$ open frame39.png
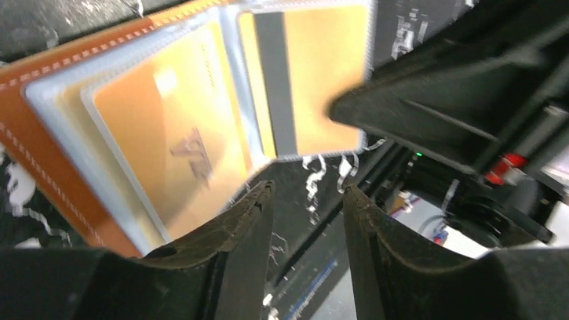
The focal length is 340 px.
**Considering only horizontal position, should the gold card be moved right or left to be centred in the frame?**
right

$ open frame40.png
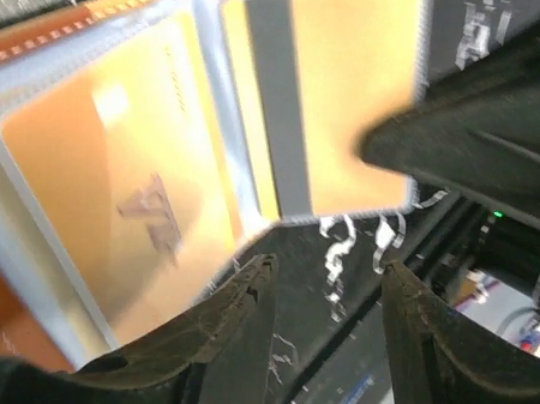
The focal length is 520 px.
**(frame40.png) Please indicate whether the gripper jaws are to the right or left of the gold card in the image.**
right

